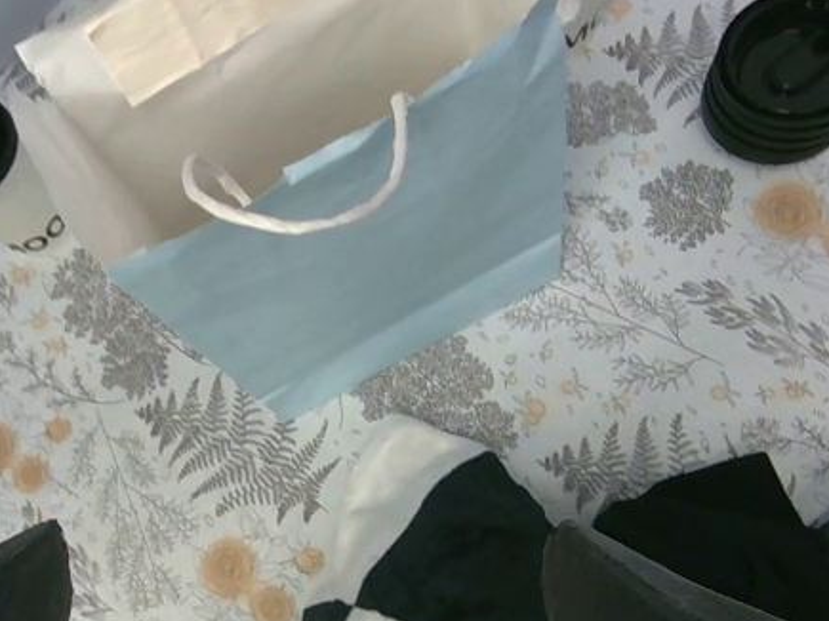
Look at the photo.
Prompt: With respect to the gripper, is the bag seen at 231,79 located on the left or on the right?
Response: Should be left.

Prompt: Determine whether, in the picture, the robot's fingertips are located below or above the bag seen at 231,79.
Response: The robot's fingertips appear below the bag seen at 231,79 in the picture.

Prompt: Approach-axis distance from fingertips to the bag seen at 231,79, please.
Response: 12.5 in or so.

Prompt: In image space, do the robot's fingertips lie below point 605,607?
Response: No.

